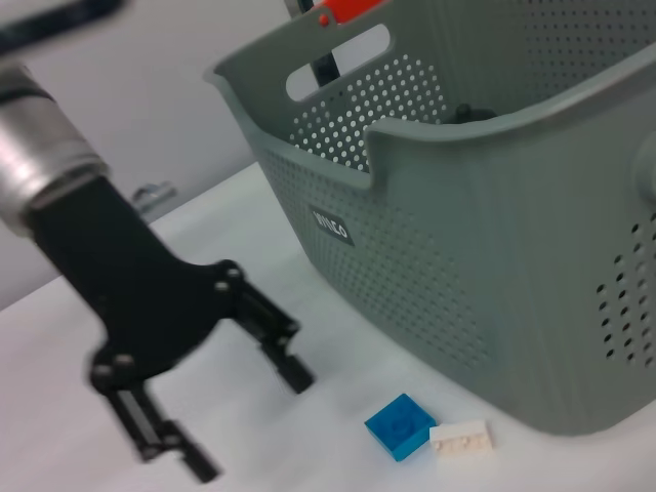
In three-dimensional space, how far apart are the point at (417, 131) and the point at (517, 21)? Reply in plain English.
Answer:
distance from the point at (417, 131) to the point at (517, 21) is roughly 34.4 centimetres
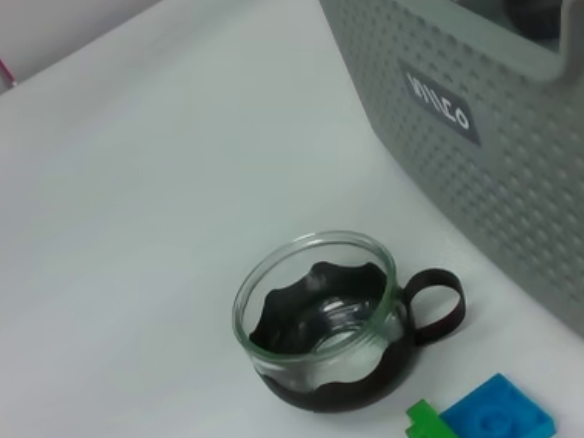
In three-dimensional space, how far apart are the point at (417, 77) and the point at (309, 383)? Reply in plain English.
Answer:
distance from the point at (417, 77) to the point at (309, 383) is roughly 13.1 centimetres
